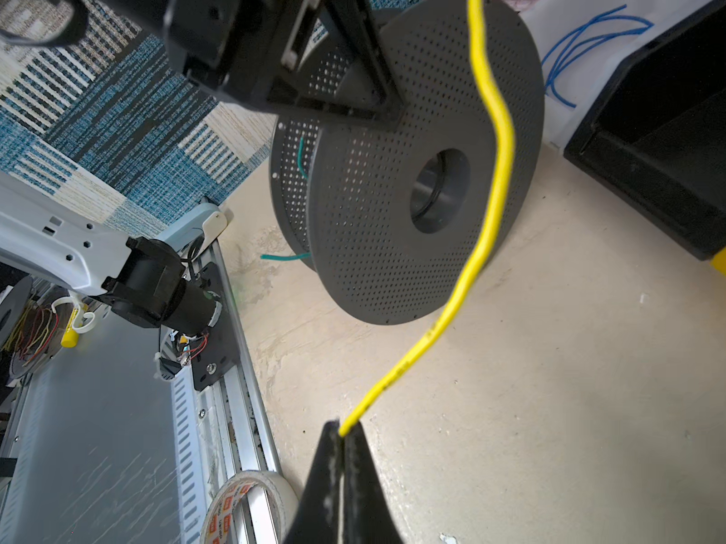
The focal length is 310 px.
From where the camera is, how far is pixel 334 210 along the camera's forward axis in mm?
168

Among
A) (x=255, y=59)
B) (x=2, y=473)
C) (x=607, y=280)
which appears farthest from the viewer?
(x=2, y=473)

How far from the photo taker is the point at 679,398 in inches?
7.78

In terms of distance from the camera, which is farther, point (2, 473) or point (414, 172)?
point (2, 473)

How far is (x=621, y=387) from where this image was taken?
211 millimetres

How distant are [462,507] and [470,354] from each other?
100 mm

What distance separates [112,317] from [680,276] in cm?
80.9

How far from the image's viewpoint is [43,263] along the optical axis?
0.263 metres

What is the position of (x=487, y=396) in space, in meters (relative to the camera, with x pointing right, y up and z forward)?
(0.093, -0.089, 0.241)

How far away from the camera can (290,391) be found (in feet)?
1.061

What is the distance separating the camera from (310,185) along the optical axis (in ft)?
0.505

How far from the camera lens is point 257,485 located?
280 millimetres

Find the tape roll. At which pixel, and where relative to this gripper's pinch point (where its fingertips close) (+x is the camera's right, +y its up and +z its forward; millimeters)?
(225, 506), offset (-120, -154, 184)

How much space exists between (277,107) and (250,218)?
437mm

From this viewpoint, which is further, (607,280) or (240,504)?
(240,504)

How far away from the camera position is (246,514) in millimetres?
286

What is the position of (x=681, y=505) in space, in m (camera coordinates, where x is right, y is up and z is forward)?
(0.170, -0.118, 0.179)

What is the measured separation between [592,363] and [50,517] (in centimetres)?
67.5
